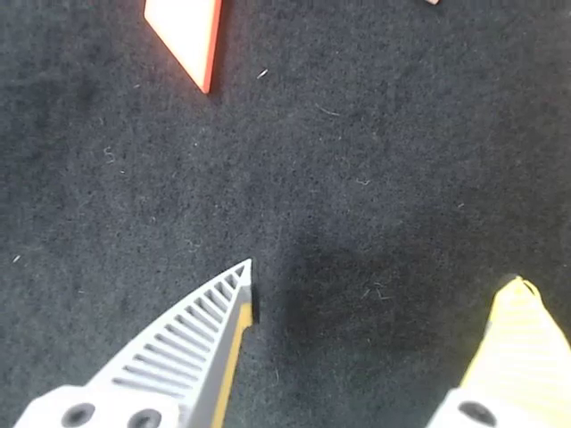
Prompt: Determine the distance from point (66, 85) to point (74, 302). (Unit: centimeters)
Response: approximately 8 centimeters

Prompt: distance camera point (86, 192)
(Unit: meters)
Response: approximately 0.15 meters

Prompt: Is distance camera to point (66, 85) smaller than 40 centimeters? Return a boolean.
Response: true

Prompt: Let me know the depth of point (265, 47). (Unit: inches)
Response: approximately 6 inches

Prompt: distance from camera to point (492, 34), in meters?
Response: approximately 0.14 meters

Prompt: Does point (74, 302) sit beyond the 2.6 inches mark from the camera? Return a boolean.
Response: true

